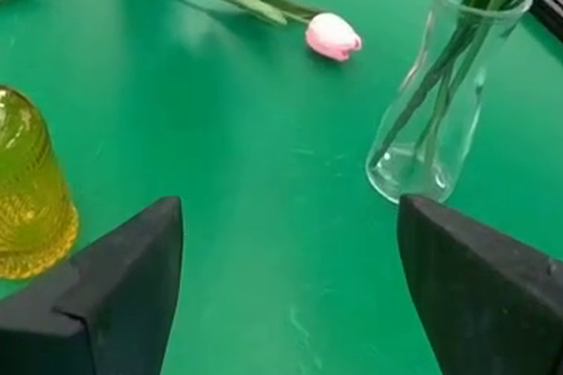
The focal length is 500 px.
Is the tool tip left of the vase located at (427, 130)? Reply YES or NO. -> YES
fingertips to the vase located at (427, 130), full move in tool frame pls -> 10.1 centimetres right, then 4.4 centimetres down, then 18.4 centimetres forward
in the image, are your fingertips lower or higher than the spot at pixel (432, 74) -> lower
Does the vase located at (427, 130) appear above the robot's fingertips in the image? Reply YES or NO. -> YES
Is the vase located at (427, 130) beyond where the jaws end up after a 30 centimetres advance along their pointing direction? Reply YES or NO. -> NO
